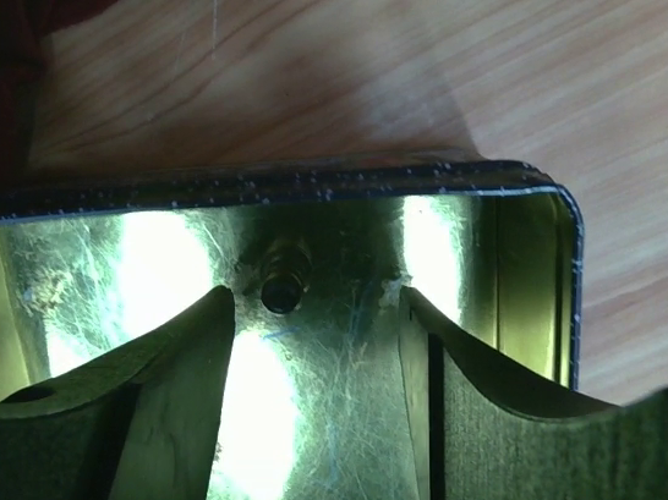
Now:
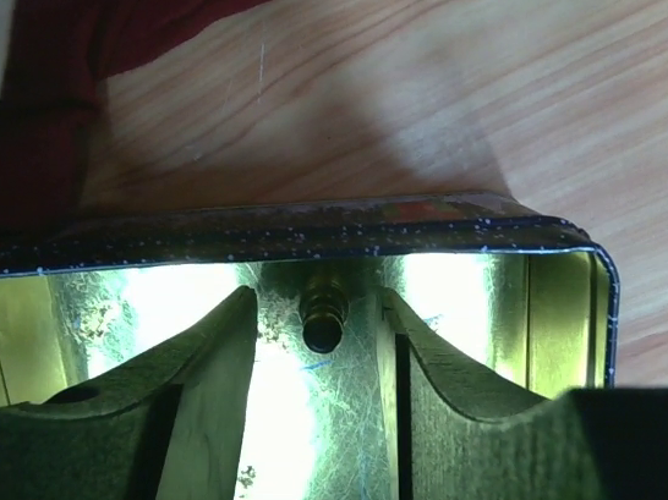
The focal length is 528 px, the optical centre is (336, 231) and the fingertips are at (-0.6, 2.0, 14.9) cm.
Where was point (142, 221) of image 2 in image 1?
[90, 182]
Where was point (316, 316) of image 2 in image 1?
[274, 275]
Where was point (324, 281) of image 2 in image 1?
[287, 243]
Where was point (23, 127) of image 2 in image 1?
out of view
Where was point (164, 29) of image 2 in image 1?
out of view
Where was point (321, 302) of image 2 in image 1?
[281, 263]
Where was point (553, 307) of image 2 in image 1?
[520, 262]
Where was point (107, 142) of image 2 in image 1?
[53, 103]
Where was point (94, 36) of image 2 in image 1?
out of view
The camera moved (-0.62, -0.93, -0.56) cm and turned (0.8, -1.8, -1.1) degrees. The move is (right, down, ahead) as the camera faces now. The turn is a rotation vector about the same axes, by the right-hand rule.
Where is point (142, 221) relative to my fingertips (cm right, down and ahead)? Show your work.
Match in image 1: (90, 182)
Lens distortion: small
With the camera's turn undone = (90, 182) rotated by (-0.8, 1.8, 1.1) degrees = (111, 186)
Disparity in y = 186 − 221 = -35 px
Pixels from centre = 186 − 231 = -45 px
Depth = (focal length × move down − pixels from centre × move ahead) / disparity = (528 × (-0.93) − (-45) × (-0.56)) / (-35) = (-491.04 − 25.2) / (-35) = -516.24 / (-35) = 14.7 cm
Right of the camera = (x − centre x) × depth / focal length = (142 − 336) × 14.7 / 528 = -5.4 cm
Down from the camera = (y − centre y) × depth / focal length = (221 − 231) × 14.7 / 528 = -0.3 cm
Offset = (right, down, depth) − fingertips = (-5.4, -0.3, 14.7) − (-0.6, 2.0, 14.9) = (-4.8, -2.3, -0.2) cm
Between the fingers? no
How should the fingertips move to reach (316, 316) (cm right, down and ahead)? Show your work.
Match in image 1: (274, 275)
Lens distortion: small
With the camera's turn undone = (274, 275) rotated by (-0.8, 1.8, 1.1) degrees = (290, 281)
Disparity in y = 281 − 316 = -35 px
Pixels from centre = 281 − 231 = 50 px
Depth = (focal length × move down − pixels from centre × move ahead) / disparity = (528 × (-0.93) − 50 × (-0.56)) / (-35) = (-491.04 − (-28)) / (-35) = -463.04 / (-35) = 13.2 cm
Right of the camera = (x − centre x) × depth / focal length = (316 − 336) × 13.2 / 528 = -0.5 cm
Down from the camera = (y − centre y) × depth / focal length = (316 − 231) × 13.2 / 528 = 2.1 cm
Offset = (right, down, depth) − fingertips = (-0.5, 2.1, 13.2) − (-0.6, 2.0, 14.9) = (0.1, 0.1, -1.7) cm
Between the fingers? maybe
